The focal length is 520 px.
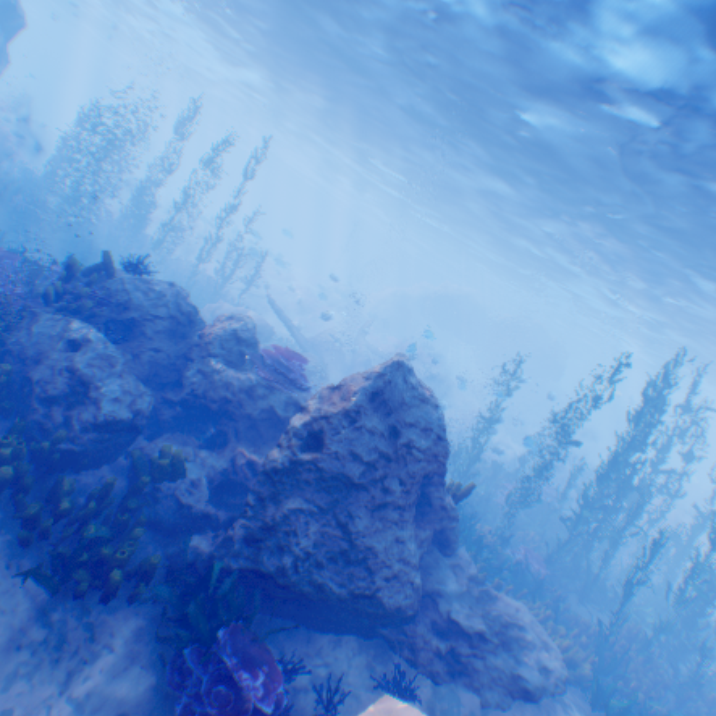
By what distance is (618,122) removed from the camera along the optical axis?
13.1 m

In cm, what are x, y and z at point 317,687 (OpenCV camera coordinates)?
(-49, 437, 728)

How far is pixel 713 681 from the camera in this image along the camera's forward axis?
1502 centimetres

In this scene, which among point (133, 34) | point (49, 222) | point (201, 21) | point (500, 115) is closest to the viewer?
point (500, 115)

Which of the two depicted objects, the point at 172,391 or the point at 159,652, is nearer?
the point at 159,652

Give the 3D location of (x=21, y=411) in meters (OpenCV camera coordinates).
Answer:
(-5.06, 0.78, 8.51)

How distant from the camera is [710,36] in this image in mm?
8688

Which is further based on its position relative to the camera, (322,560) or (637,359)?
(637,359)

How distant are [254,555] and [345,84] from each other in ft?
73.2

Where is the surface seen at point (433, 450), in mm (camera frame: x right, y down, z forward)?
(1216, 1405, 8023)

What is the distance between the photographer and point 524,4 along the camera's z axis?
10932 millimetres

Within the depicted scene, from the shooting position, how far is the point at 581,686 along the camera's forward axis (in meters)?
11.4

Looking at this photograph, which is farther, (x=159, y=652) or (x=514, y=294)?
(x=514, y=294)

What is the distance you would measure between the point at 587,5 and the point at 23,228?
67.4 ft

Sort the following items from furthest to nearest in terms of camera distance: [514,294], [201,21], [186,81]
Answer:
[514,294]
[186,81]
[201,21]

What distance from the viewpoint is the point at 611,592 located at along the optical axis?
16268 mm

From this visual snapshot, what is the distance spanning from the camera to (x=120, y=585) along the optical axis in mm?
7480

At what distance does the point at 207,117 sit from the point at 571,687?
236 feet

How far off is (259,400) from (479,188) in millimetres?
20872

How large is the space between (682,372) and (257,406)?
45.8m

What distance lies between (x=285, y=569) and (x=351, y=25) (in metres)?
17.4

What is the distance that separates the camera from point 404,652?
8.10 metres

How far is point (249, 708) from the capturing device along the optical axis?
6.23m
